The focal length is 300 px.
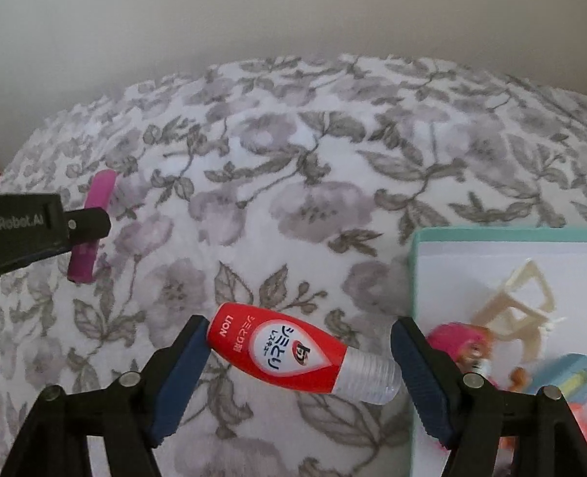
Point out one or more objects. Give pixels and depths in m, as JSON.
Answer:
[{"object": "teal box", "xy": [415, 286], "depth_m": 0.150}, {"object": "red bottle", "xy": [278, 349], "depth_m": 0.093}]

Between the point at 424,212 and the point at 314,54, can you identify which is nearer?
the point at 424,212

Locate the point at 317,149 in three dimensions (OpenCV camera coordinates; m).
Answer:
(0.021, -0.080, 0.261)

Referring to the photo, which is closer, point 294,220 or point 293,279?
point 293,279

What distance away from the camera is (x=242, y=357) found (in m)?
0.09

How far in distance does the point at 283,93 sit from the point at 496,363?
1.112 ft

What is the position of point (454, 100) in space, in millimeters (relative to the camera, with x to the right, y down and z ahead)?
(180, -154, 274)

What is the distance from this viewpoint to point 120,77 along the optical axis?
46.9cm

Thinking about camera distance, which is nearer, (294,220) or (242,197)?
(294,220)

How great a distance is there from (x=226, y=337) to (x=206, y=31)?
1.592 ft

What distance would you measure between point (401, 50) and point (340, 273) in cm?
36.3

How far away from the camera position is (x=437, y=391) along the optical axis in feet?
0.21

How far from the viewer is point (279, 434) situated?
147mm

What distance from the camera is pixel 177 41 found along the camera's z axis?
0.41 metres

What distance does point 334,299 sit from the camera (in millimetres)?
187

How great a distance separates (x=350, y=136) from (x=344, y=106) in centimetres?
5.2

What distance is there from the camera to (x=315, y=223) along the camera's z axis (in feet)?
0.72

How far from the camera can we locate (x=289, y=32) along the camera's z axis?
0.37 metres
